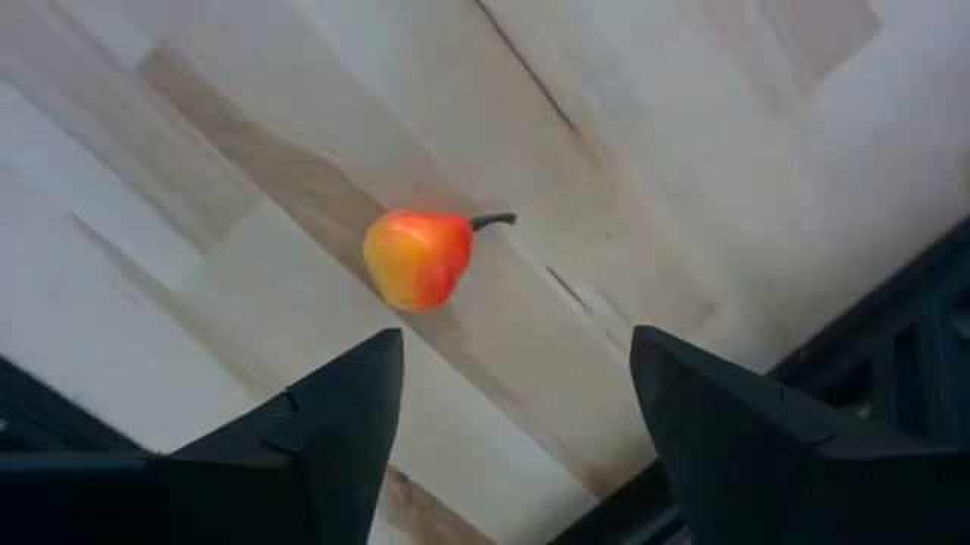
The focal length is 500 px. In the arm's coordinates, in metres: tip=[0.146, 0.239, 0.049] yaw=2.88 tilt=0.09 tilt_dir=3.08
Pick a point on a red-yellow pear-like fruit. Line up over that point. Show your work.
Red-yellow pear-like fruit: pixel (417, 258)
Where the gripper would land: (498, 267)
Error right in the picture ≈ -0.025 m
Error up in the picture ≈ 0.013 m
Picture right, in the arm's axes = (cos(yaw), sin(yaw)) = (cos(2.88), sin(2.88)) = (-0.966, 0.259)
Picture up, in the arm's axes = (-sin(yaw), cos(yaw)) = (-0.259, -0.966)
Move = error right × picture right + error up × picture up = -0.025 × (-0.966, 0.259) + 0.013 × (-0.259, -0.966) = (0.021, -0.019) m
Goal = tip + move = (0.146, 0.239) + (0.021, -0.019) = (0.167, 0.220) m
Length of the move = √(0.021² + (-0.019)²) = 0.028 m
Lined up before the move (within 0.02 m)? 0.028 ≥ 0.02, so no
